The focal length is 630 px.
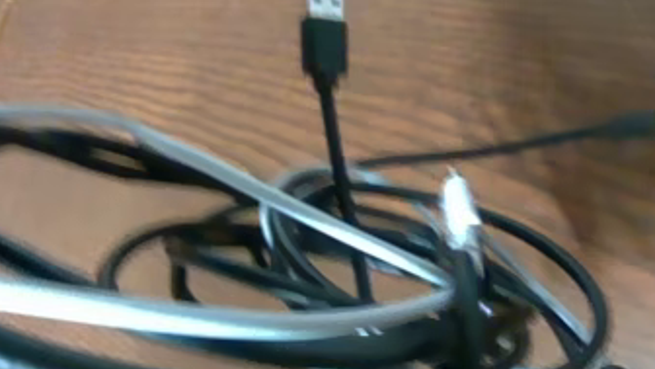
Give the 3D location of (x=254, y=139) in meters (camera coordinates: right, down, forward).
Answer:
(-0.044, -0.028, 0.416)

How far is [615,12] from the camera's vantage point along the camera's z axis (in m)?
0.267

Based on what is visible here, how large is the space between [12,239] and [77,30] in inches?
7.87

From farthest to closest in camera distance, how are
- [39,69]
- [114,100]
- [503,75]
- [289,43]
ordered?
[39,69] → [114,100] → [289,43] → [503,75]

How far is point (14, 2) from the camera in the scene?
760 millimetres

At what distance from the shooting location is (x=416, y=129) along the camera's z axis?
328 millimetres

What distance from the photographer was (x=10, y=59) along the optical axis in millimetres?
726

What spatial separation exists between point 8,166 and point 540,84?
1.805 feet

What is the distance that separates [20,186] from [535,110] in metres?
0.513

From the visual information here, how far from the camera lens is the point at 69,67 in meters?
0.627

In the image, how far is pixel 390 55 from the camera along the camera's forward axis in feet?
1.162

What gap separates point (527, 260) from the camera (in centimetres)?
26.7

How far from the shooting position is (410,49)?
0.345 meters

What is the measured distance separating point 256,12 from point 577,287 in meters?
0.297

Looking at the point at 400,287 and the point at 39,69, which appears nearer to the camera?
the point at 400,287

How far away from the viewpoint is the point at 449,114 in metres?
0.316

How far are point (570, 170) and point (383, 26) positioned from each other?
150 millimetres

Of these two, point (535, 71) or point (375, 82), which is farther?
point (375, 82)

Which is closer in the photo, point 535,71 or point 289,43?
point 535,71

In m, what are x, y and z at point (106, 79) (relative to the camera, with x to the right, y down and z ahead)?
(-0.183, -0.088, 0.571)

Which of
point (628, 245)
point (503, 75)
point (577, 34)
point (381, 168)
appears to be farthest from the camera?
point (381, 168)

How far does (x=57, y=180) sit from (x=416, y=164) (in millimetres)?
380

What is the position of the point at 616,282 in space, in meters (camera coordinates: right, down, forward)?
(0.116, 0.039, 0.238)
